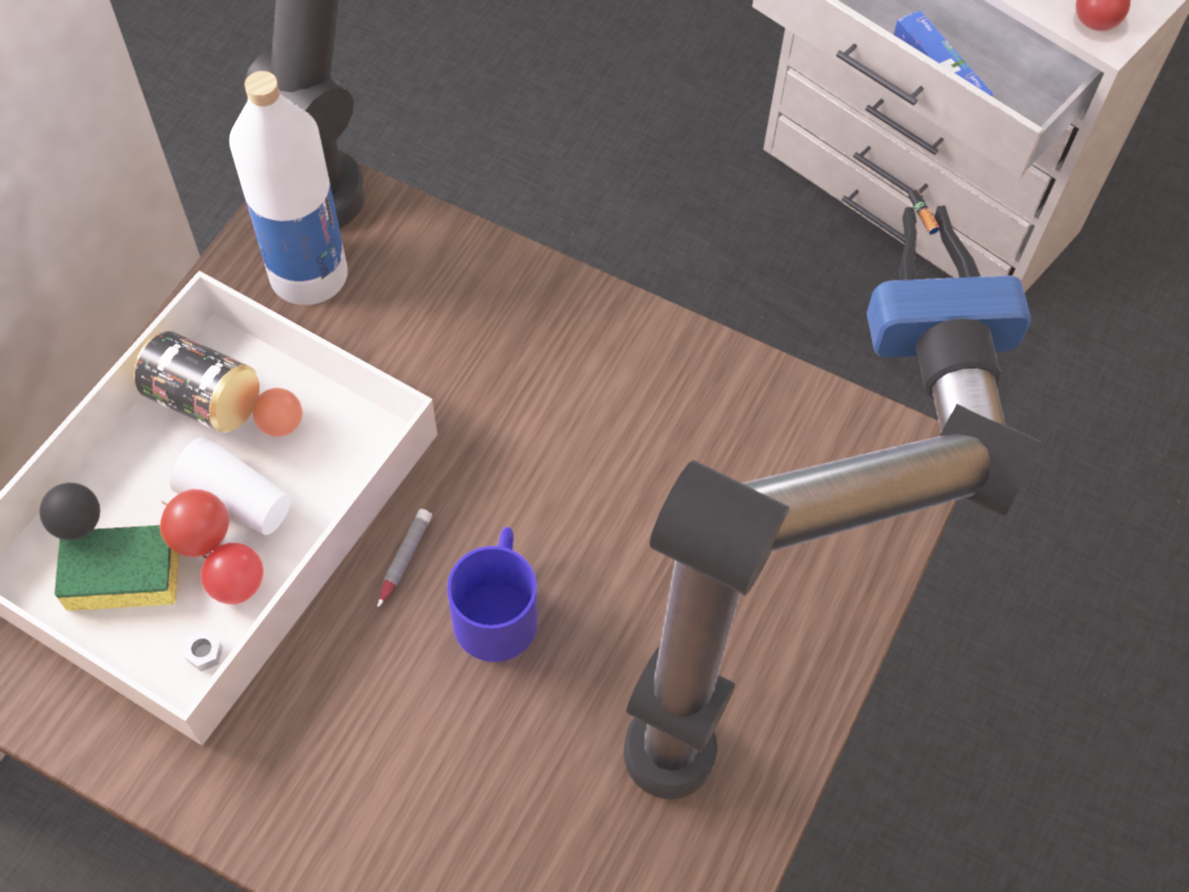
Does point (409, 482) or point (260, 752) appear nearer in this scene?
point (260, 752)

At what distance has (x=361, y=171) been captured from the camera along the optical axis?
1748mm

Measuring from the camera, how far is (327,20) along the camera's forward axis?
4.994 feet

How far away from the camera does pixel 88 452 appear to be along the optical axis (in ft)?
5.230

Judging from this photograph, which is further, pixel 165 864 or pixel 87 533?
pixel 165 864

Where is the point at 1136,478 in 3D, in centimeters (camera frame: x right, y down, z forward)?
(93.9, 5.6, 263.3)

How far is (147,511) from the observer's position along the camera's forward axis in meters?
1.568

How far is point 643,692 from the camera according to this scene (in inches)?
50.76

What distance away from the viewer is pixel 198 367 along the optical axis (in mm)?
1531

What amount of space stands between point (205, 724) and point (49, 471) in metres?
0.321

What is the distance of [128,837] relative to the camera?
90.66 inches

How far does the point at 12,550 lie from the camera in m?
1.544

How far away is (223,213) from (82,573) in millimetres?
1497

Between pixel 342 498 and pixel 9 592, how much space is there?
341mm

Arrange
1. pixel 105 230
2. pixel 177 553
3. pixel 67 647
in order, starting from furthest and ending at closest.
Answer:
pixel 105 230 > pixel 177 553 > pixel 67 647

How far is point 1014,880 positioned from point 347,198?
142.9cm

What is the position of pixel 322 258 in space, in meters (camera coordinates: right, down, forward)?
(-0.293, -0.202, 1.637)
